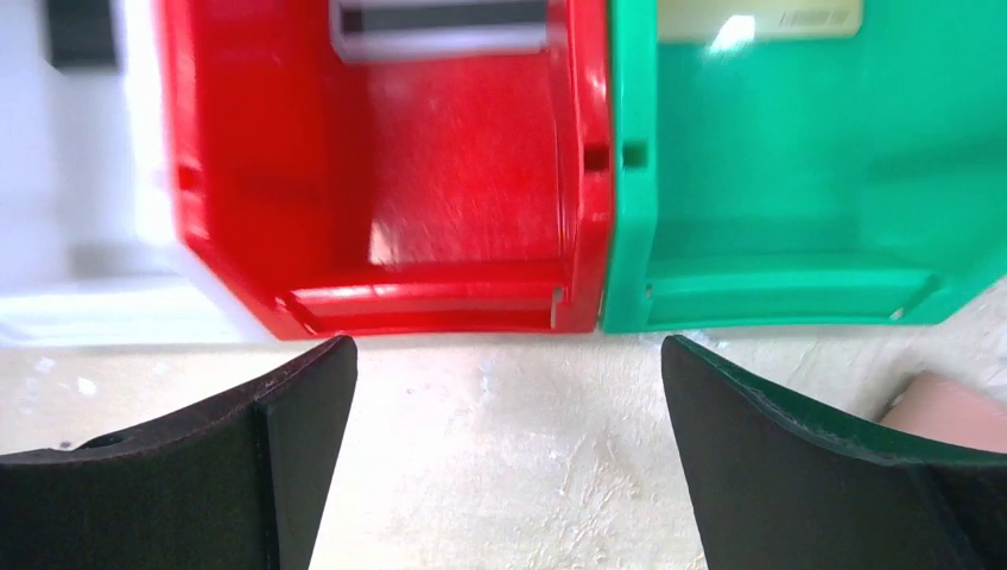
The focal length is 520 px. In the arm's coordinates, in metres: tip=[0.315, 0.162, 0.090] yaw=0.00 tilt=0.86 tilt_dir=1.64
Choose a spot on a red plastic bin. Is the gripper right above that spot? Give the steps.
Red plastic bin: pixel (462, 153)
Going straight down, the gripper lands at: (515, 333)
Gap right in the picture ≈ -0.025 m
Gap up in the picture ≈ 0.071 m
Picture right, in the arm's axes = (cos(yaw), sin(yaw)) = (cos(0.00), sin(0.00)) = (1.000, 0.000)
Picture up, in the arm's axes = (-sin(yaw), cos(yaw)) = (0.000, 1.000)
Move = gap right * picture right + gap up * picture up = -0.025 * (1.000, 0.000) + 0.071 * (0.000, 1.000) = (-0.025, 0.071) m
Target = tip + move = (0.315, 0.162) + (-0.025, 0.071) = (0.290, 0.233) m
Length of the move = sqrt((-0.025)^2 + 0.071^2) = 0.075 m
Lined up (within 0.02 m)? 0.075 >= 0.02, so no
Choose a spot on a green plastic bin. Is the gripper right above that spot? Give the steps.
Green plastic bin: pixel (771, 178)
Going straight down, the gripper lands at: (515, 333)
Gap right in the picture ≈ 0.100 m
Gap up in the picture ≈ 0.060 m
Picture right, in the arm's axes = (cos(yaw), sin(yaw)) = (cos(0.00), sin(0.00)) = (1.000, 0.000)
Picture up, in the arm's axes = (-sin(yaw), cos(yaw)) = (0.000, 1.000)
Move = gap right * picture right + gap up * picture up = 0.100 * (1.000, 0.000) + 0.060 * (0.000, 1.000) = (0.100, 0.060) m
Target = tip + move = (0.315, 0.162) + (0.100, 0.060) = (0.415, 0.222) m
Length of the move = sqrt(0.100^2 + 0.060^2) = 0.117 m
Lined up (within 0.02 m)? 0.117 >= 0.02, so no
